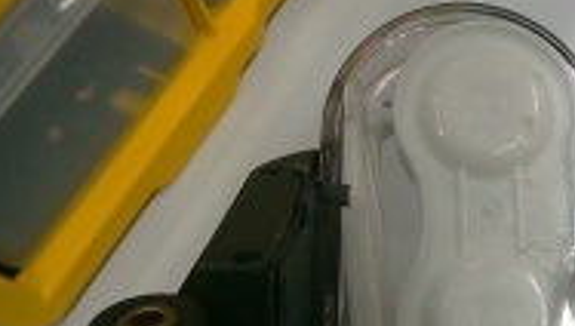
Which object, pixel (453, 278) or pixel (35, 90), has more distance to the camera? Pixel (35, 90) is the more distant one.
Checking: how far is pixel (539, 321) from pixel (453, 278) (millimeters)? ~11 millimeters
Say how far pixel (536, 139) is from pixel (35, 90). Measure in millimeters. Straight line: 179 millimeters.
